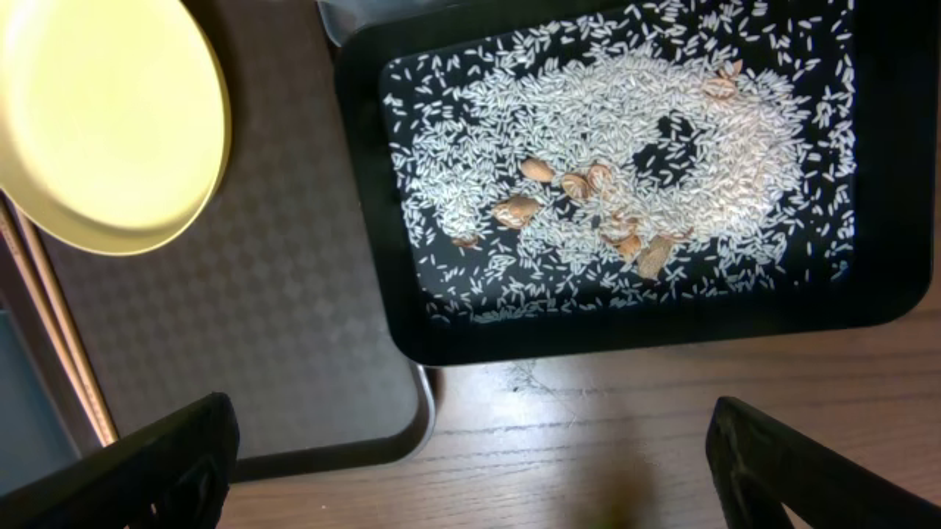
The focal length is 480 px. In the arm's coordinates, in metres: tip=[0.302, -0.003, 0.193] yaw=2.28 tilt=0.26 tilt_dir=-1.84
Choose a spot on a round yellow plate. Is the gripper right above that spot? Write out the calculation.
Round yellow plate: at (115, 100)
Spot straight below the gripper: (517, 250)
Error right in the image ≈ -0.264 m
Error up in the image ≈ 0.092 m
Image right, in the arm's axes = (cos(yaw), sin(yaw)) = (cos(2.28), sin(2.28)) = (-0.651, 0.759)
Image up, in the arm's axes = (-sin(yaw), cos(yaw)) = (-0.759, -0.651)
Move = error right × image right + error up × image up = -0.264 × (-0.651, 0.759) + 0.092 × (-0.759, -0.651) = (0.102, -0.260) m
Goal = tip + move = (0.302, -0.003) + (0.102, -0.260) = (0.404, -0.263) m
Length of the move = √(0.102² + (-0.260)²) = 0.279 m
Lined up (within 0.02 m)? 0.279 ≥ 0.02, so no
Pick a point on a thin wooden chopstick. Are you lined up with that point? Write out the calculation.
Thin wooden chopstick: at (40, 259)
Spot straight below the gripper: (517, 250)
Error right in the image ≈ -0.350 m
Error up in the image ≈ -0.017 m
Image right, in the arm's axes = (cos(yaw), sin(yaw)) = (cos(2.28), sin(2.28)) = (-0.651, 0.759)
Image up, in the arm's axes = (-sin(yaw), cos(yaw)) = (-0.759, -0.651)
Move = error right × image right + error up × image up = -0.350 × (-0.651, 0.759) + (-0.017) × (-0.759, -0.651) = (0.241, -0.255) m
Goal = tip + move = (0.302, -0.003) + (0.241, -0.255) = (0.543, -0.258) m
Length of the move = √(0.241² + (-0.255)²) = 0.351 m
Lined up (within 0.02 m)? 0.351 ≥ 0.02, so no
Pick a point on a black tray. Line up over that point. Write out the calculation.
Black tray: at (868, 300)
Spot straight below the gripper: (517, 250)
Error right in the image ≈ 0.188 m
Error up in the image ≈ -0.019 m
Image right, in the arm's axes = (cos(yaw), sin(yaw)) = (cos(2.28), sin(2.28)) = (-0.651, 0.759)
Image up, in the arm's axes = (-sin(yaw), cos(yaw)) = (-0.759, -0.651)
Move = error right × image right + error up × image up = 0.188 × (-0.651, 0.759) + (-0.019) × (-0.759, -0.651) = (-0.108, 0.155) m
Goal = tip + move = (0.302, -0.003) + (-0.108, 0.155) = (0.194, 0.152) m
Length of the move = √((-0.108)² + 0.155²) = 0.189 m
Lined up before moving (within 0.02 m)? 0.189 ≥ 0.02, so no
